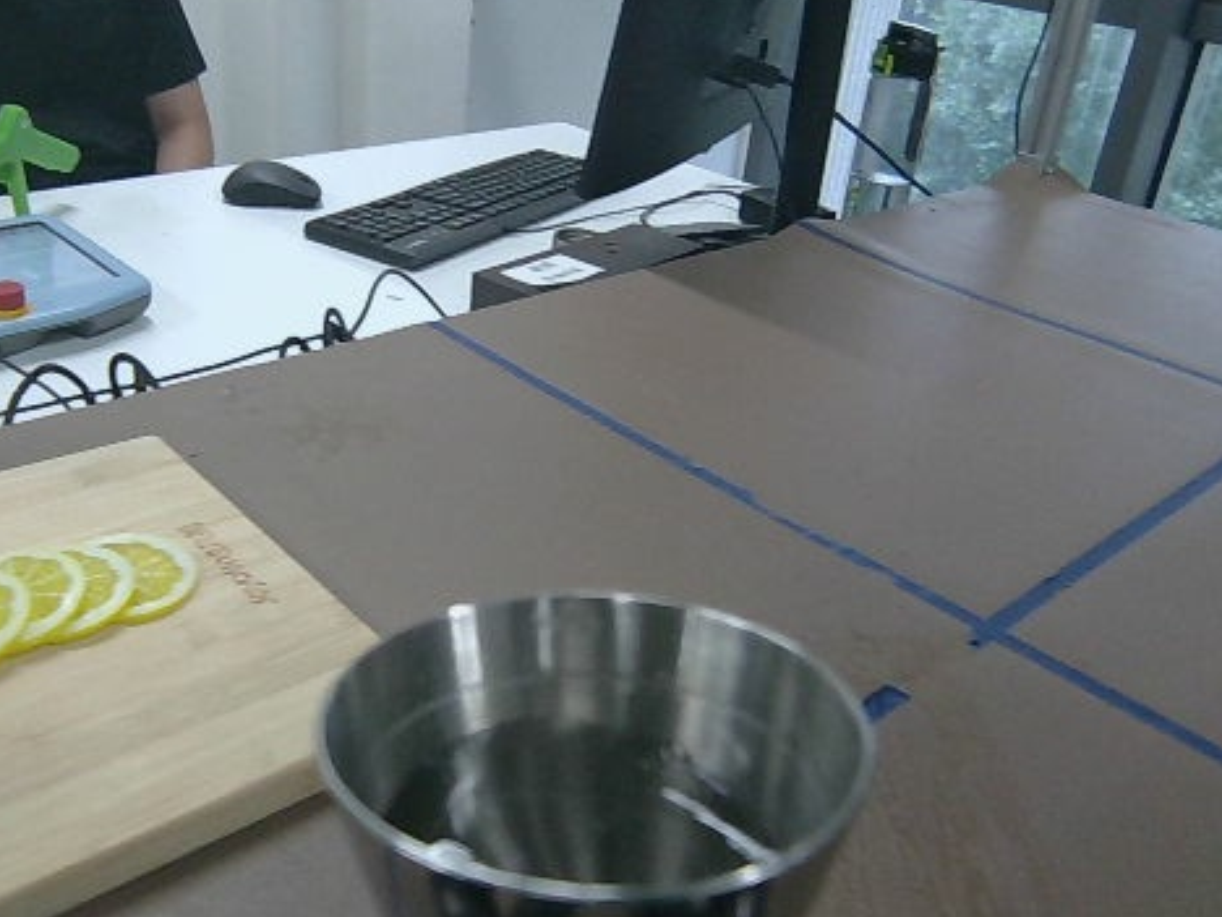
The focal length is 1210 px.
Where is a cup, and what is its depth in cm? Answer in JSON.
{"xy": [599, 792], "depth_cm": 14.0}
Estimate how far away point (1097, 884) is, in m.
0.405
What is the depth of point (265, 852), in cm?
39.1
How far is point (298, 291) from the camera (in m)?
1.100
